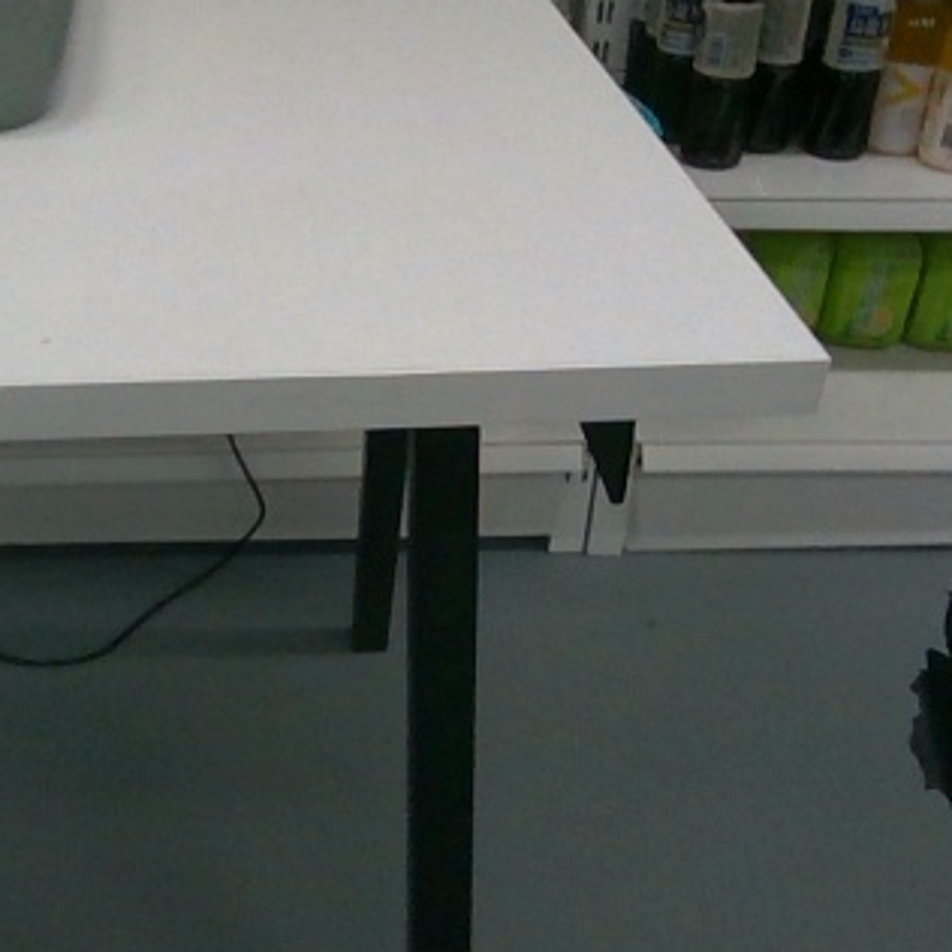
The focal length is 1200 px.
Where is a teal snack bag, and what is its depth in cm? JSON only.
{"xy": [878, 266], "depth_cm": 139.4}
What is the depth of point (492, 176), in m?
0.482
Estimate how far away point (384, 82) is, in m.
0.578
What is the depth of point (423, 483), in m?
0.632
